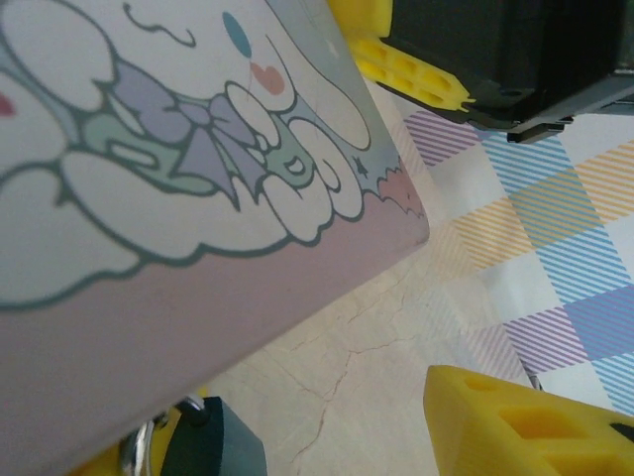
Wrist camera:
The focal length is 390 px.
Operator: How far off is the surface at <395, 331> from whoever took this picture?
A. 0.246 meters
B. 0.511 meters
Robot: A.
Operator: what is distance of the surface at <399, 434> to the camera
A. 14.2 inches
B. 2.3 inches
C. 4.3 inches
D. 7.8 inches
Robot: D.
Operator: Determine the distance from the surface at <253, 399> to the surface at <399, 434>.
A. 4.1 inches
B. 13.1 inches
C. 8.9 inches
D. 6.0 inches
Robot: A.
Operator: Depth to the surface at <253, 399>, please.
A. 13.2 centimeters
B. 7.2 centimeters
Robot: A.
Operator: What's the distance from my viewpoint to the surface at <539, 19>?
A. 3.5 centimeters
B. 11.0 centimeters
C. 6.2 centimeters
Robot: B.
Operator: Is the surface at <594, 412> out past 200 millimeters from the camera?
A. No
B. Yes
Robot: A.
